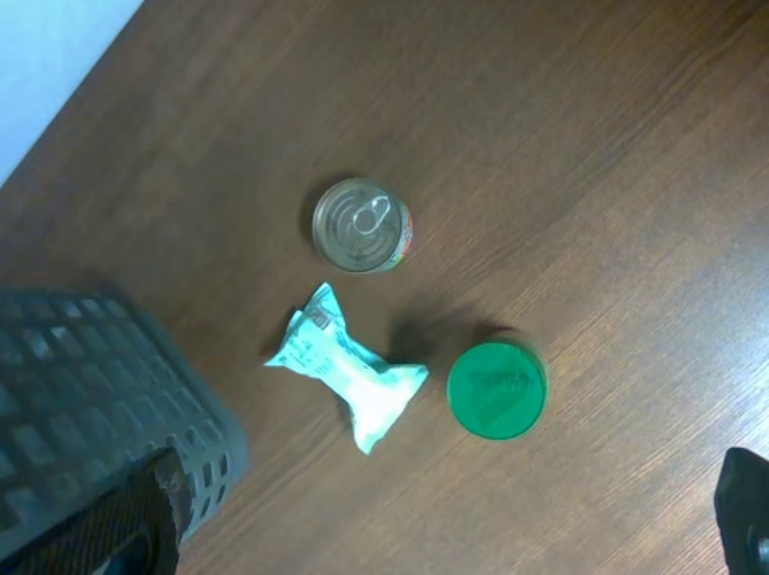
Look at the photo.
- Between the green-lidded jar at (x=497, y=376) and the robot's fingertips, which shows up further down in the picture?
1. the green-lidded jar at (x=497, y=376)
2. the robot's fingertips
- 2
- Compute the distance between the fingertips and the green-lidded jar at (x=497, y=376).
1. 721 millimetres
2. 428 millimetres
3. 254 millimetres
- 3
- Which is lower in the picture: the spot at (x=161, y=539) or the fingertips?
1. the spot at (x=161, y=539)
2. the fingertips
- 1
